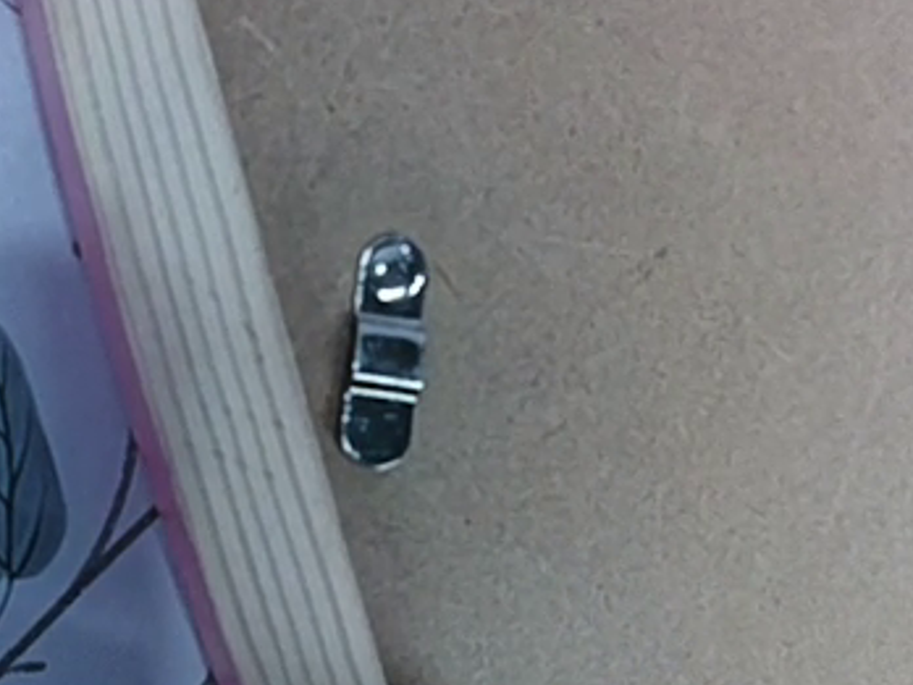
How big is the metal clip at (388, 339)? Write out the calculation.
True span ≈ 2.4 cm
Edges: (374, 468), (401, 236)
Span in the image = √((401 − 374)² + (468 − 236)²) = 234 px
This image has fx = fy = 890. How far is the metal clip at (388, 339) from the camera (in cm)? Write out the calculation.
Depth = focal length × true span ÷ span in the image = 890 × 2.4 ÷ 234 = 9.1 cm
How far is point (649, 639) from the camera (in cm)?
10.7
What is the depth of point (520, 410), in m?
0.10
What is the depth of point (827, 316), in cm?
11.9
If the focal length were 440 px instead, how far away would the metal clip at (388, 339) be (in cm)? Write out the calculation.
Depth = focal length × true span ÷ span in the image = 440 × 2.4 ÷ 234 = 4.5 cm
